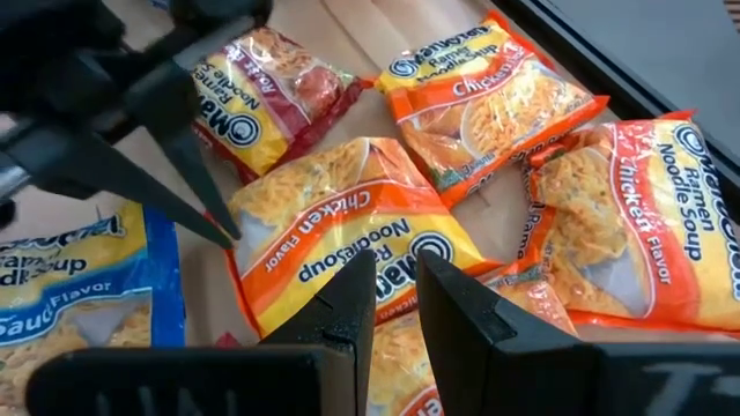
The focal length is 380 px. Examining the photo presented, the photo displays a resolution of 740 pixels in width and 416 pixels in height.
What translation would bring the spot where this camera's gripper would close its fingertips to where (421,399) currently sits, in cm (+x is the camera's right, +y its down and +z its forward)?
(1.2, 5.8, 4.1)

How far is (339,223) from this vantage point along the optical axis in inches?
7.96

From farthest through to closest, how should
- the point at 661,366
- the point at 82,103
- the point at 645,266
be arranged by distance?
the point at 645,266, the point at 82,103, the point at 661,366

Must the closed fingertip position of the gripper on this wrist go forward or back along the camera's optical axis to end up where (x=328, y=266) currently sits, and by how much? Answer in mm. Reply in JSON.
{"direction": "forward", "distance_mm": 83}

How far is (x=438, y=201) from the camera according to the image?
0.212 meters

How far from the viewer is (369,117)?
11.07 inches

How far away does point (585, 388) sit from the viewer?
1.50 inches

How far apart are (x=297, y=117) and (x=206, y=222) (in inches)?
4.30

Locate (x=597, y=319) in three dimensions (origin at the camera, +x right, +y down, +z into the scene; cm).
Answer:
(11.5, 5.6, 18.7)

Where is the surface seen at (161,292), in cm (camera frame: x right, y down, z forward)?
(-10.6, 4.4, 19.5)

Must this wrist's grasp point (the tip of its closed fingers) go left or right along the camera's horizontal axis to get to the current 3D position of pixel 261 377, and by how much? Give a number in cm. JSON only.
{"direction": "left", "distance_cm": 2.0}

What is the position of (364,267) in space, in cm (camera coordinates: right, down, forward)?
(0.0, 1.4, 9.1)

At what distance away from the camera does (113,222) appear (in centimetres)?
21.0

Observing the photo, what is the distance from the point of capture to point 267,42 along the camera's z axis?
0.926 ft

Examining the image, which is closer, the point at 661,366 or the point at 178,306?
the point at 661,366

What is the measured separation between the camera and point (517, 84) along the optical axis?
0.242 meters

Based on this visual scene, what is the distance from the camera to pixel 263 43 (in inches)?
11.04

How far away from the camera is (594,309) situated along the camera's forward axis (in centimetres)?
18.7

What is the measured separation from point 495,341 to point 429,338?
3.4 centimetres

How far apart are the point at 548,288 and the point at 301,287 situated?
12.0cm

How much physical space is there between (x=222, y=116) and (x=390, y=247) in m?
0.140

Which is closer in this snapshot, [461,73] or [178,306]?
[178,306]

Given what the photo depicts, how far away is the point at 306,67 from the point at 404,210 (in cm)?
14.4

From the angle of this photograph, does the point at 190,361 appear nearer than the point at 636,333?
Yes

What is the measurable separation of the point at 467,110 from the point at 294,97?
11.7 cm

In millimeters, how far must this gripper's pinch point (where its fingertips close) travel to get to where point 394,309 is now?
80

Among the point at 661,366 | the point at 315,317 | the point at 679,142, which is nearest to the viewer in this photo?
the point at 661,366
